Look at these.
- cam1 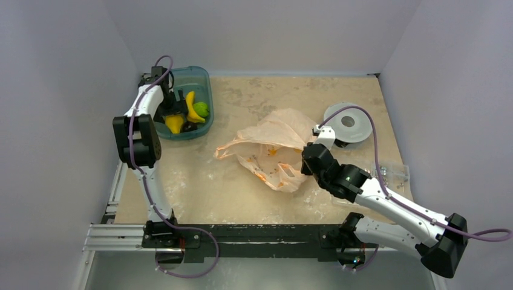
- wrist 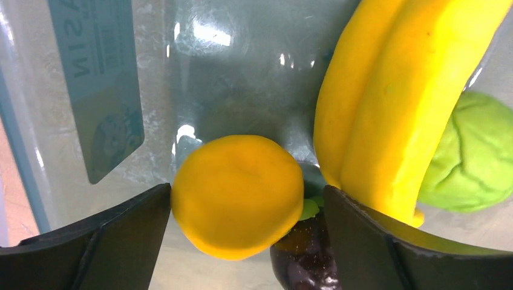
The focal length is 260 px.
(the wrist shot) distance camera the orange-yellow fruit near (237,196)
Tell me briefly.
The orange-yellow fruit near (237,196) sits about 13.0 cm away.
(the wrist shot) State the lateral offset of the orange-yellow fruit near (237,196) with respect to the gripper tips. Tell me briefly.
0.4 cm left, more or less.
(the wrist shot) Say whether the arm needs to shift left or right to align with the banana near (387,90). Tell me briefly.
Right for the banana near (387,90).
